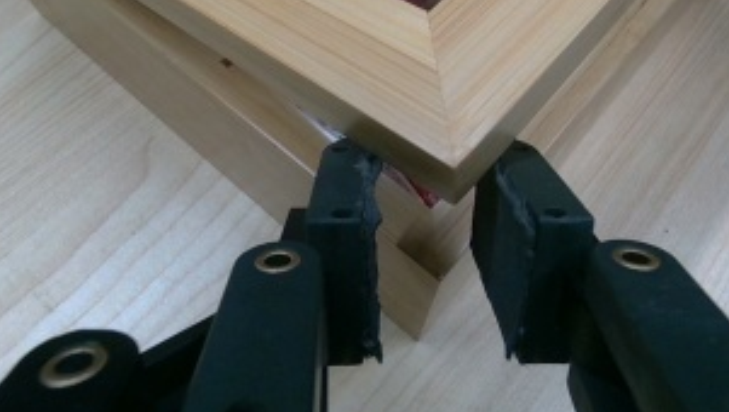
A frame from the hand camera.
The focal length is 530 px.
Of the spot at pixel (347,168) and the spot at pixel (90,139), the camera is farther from the spot at pixel (90,139).
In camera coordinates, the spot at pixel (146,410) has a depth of 6 centimetres.
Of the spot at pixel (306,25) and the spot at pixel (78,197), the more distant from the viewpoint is the spot at pixel (78,197).
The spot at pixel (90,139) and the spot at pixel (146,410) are 18 centimetres apart.
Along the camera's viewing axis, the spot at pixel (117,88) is 23 centimetres out.
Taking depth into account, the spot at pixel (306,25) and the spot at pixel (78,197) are 15 centimetres apart.
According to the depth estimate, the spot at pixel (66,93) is 23 centimetres from the camera.
